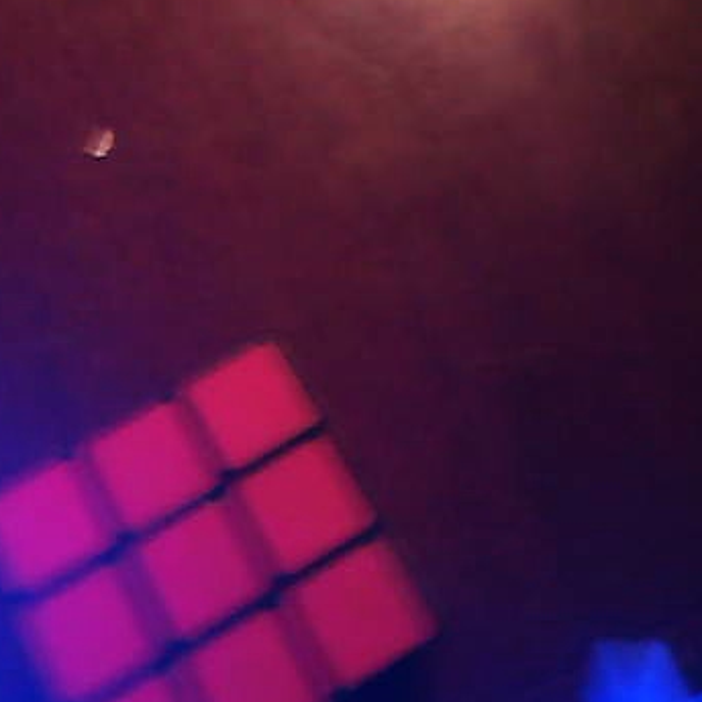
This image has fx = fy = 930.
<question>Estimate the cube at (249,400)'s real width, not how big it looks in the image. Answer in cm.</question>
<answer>1.7 centimeters.</answer>
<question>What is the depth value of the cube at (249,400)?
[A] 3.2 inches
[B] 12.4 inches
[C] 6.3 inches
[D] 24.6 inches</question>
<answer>[C] 6.3 inches</answer>
